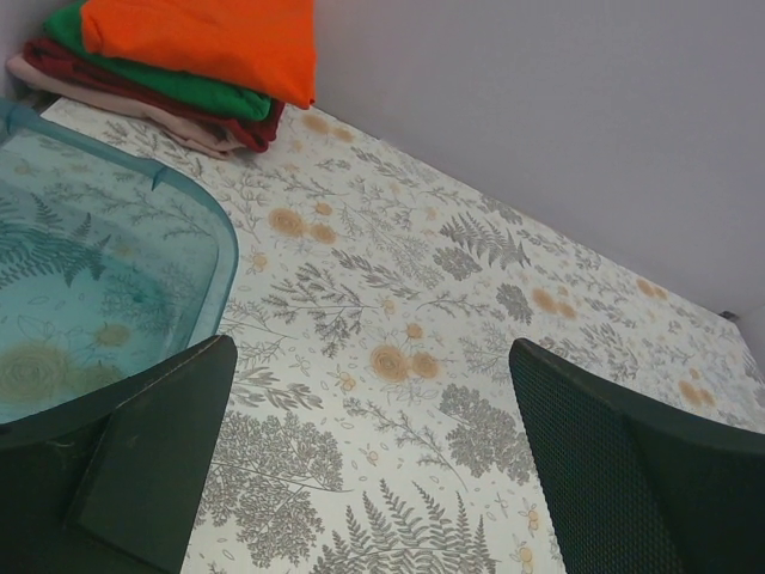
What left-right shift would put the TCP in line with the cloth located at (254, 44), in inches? Relative to the jaws, the side-to-side position of the cloth located at (254, 44) is 4.7 inches to the left.
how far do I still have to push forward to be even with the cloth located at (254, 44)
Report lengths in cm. The forward distance from the fingertips along the gripper's pointing direction to the cloth located at (254, 44) is 40.2 centimeters.
